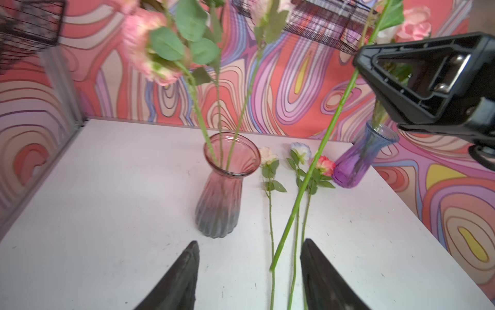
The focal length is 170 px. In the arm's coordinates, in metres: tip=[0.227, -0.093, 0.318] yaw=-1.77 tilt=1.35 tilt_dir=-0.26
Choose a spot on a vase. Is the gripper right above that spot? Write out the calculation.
Vase: pixel (219, 203)
Going straight down, the gripper lands: below the image
Offset right in the image ≈ -0.001 m
Offset up in the image ≈ 0.156 m
Image right, in the arm's axes = (cos(yaw), sin(yaw)) = (cos(-1.77), sin(-1.77)) = (-0.198, -0.980)
Image up, in the arm's axes = (-sin(yaw), cos(yaw)) = (0.980, -0.198)
Move = offset right × image right + offset up × image up = -0.001 × (-0.198, -0.980) + 0.156 × (0.980, -0.198) = (0.153, -0.030) m
Target = tip + move = (0.227, -0.093) + (0.153, -0.030) = (0.380, -0.123) m
Distance to move = √(0.153² + (-0.030)²) = 0.156 m
Lined up (within 0.02 m)? 0.156 ≥ 0.02, so no
